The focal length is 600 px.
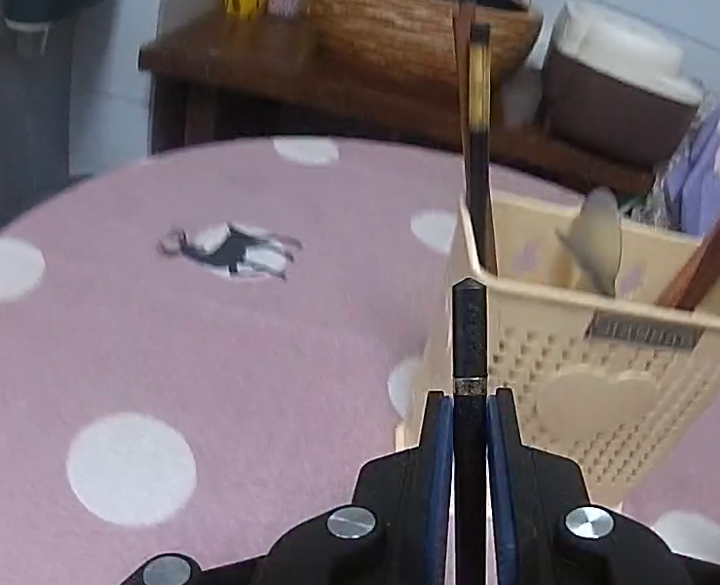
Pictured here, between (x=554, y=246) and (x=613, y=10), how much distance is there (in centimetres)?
105.0

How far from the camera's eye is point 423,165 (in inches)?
24.82

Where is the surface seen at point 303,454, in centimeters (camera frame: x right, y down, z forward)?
(-3.3, 8.8, 31.7)

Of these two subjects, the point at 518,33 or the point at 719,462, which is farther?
the point at 518,33

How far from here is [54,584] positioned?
8.87 inches

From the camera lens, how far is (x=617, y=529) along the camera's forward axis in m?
0.073

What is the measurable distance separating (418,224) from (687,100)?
46.5 centimetres

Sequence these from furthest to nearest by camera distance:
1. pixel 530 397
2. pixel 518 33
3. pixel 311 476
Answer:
pixel 518 33 > pixel 311 476 > pixel 530 397

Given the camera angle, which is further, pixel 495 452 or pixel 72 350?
pixel 72 350

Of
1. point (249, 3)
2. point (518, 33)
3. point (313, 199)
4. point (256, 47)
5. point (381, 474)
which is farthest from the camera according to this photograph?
point (249, 3)

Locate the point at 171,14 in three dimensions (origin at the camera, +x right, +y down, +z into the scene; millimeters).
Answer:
(-321, -436, 860)

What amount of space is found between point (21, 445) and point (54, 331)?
8.8 centimetres

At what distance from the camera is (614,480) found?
28.4 cm

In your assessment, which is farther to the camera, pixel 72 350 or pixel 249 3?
pixel 249 3

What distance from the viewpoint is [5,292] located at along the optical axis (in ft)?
1.182

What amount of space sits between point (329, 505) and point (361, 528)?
227mm

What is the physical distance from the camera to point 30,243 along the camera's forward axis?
1.328ft

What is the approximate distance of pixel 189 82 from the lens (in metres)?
0.842

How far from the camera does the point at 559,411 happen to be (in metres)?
0.245

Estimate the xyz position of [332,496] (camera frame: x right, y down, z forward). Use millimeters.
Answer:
(-17, 105, 299)

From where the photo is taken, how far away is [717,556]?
0.288m

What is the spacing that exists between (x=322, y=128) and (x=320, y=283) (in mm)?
595

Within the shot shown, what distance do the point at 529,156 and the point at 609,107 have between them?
0.435 ft
